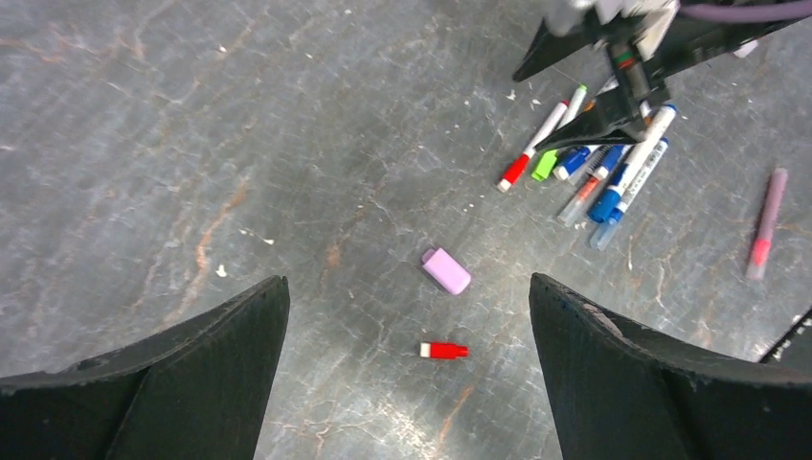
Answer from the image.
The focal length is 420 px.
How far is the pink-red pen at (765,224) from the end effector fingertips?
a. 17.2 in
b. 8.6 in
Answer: a. 17.2 in
